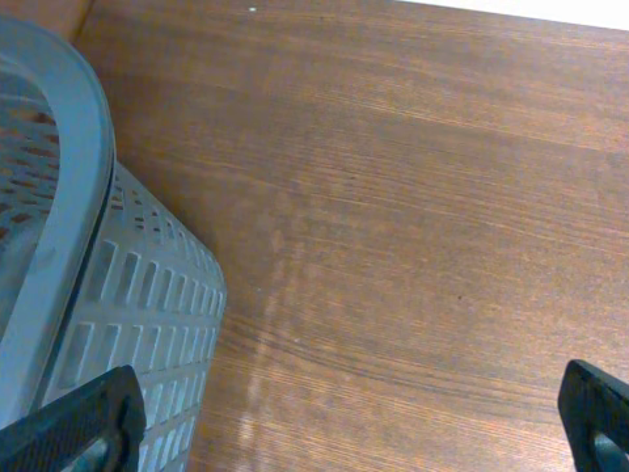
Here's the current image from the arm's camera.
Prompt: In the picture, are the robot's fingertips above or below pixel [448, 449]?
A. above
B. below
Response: A

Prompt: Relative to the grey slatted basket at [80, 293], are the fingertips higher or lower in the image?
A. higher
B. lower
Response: B

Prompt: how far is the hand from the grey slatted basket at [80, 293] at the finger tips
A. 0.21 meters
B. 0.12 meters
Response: B

